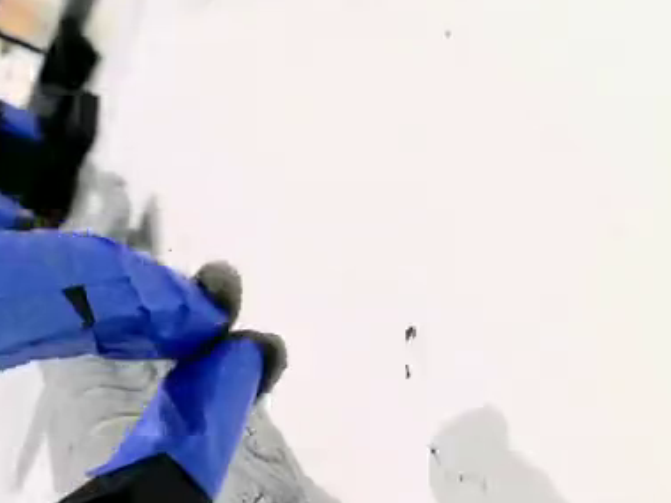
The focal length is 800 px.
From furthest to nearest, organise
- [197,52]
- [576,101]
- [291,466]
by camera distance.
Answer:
[197,52] → [291,466] → [576,101]

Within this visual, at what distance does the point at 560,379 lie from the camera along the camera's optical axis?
139 millimetres

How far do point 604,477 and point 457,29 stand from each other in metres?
0.122

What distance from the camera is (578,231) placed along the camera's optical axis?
147mm

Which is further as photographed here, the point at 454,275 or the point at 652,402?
the point at 454,275

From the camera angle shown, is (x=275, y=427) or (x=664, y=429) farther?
(x=275, y=427)

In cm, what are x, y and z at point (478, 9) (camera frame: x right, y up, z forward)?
(3.5, 5.9, 19.9)

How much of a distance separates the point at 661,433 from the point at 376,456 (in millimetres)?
71

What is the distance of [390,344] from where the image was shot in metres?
0.184

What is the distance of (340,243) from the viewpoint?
220 millimetres

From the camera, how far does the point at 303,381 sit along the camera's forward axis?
21.2 centimetres

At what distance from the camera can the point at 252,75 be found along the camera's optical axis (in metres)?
0.333

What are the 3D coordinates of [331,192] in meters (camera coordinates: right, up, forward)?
(-0.001, 0.017, 0.234)

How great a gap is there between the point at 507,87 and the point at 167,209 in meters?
0.226

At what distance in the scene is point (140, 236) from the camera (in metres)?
0.398

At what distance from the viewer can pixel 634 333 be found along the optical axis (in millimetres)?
129

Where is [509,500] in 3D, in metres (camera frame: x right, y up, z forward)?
(0.030, -0.043, 0.139)

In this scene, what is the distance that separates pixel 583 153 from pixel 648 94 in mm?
15

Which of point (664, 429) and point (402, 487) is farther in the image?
point (402, 487)

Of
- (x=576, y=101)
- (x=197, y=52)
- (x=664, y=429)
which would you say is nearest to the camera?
(x=664, y=429)

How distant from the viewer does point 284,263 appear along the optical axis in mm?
246

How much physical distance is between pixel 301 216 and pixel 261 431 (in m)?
0.068

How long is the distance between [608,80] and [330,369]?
9.5cm
